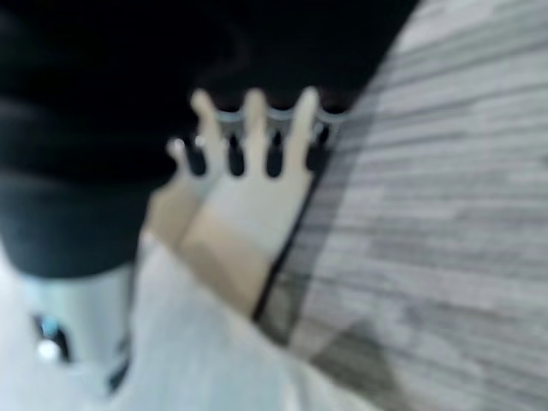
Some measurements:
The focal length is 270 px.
Length of the straight line joining the surface at (102, 233) and the surface at (139, 217) in mm? Leave out the unit.
Answer: 11
Determine the additional camera distance of the surface at (444, 58) over the surface at (139, 217). In mm, please. Leave out the unit.
Answer: 553
Compare the depth of the surface at (24, 264) and the surface at (322, 257); which is closer to the camera?
Answer: surface at (24, 264)
How far is the surface at (24, 264) from the surface at (444, 58) in mm? Leave out the unit.
Answer: 836
Estimate depth: the surface at (72, 260). In mm, please. Leave out the unit.
Answer: 79
What's the distance to the surface at (75, 330) from the camera position in mm? Leave out the unit.
Answer: 94
At what distance from the camera does the surface at (102, 233) appear in mm? Leave out the unit.
Answer: 75
